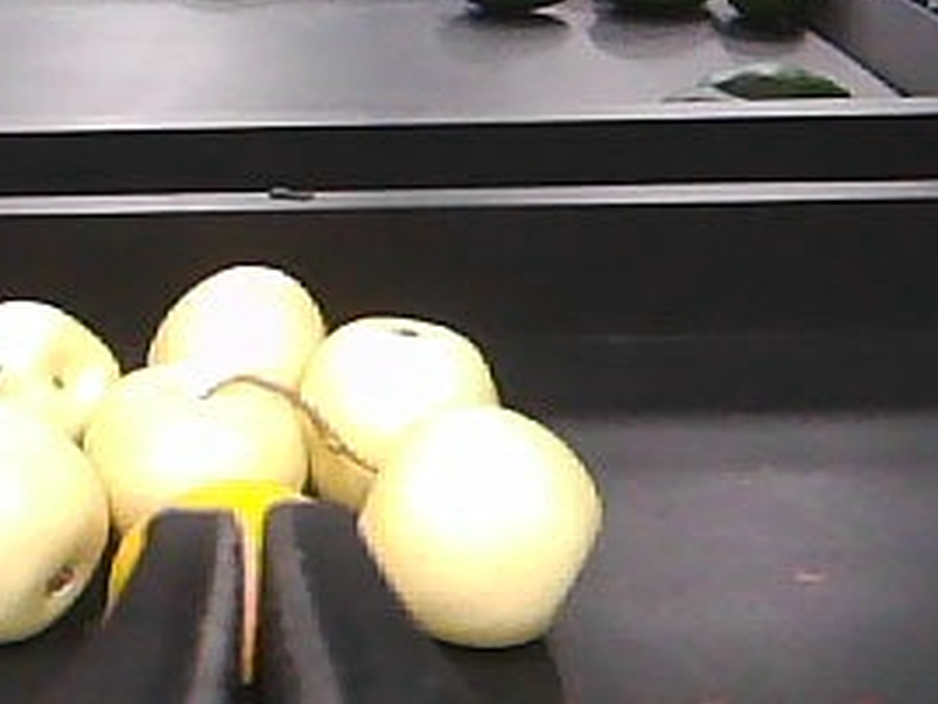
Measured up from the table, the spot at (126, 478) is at 1.9 inches.
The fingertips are 11.6 inches off the table.
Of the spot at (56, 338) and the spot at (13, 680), the spot at (13, 680) is lower.
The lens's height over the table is 14.5 inches.
